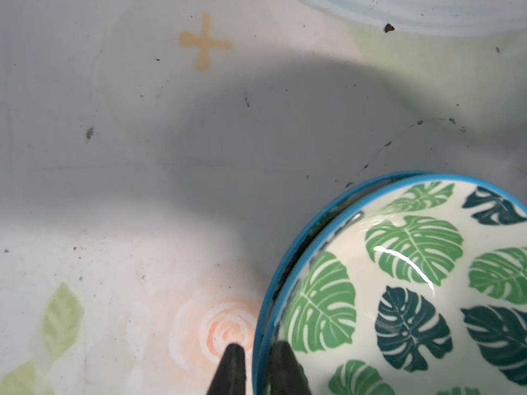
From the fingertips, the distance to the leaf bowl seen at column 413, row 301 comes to 0.09 metres.
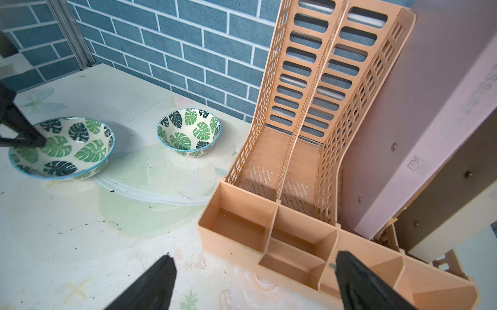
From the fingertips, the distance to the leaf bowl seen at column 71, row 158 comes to 0.42 metres.
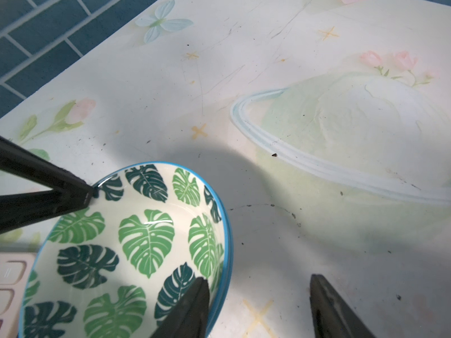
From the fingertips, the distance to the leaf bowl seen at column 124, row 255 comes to 0.11 metres.
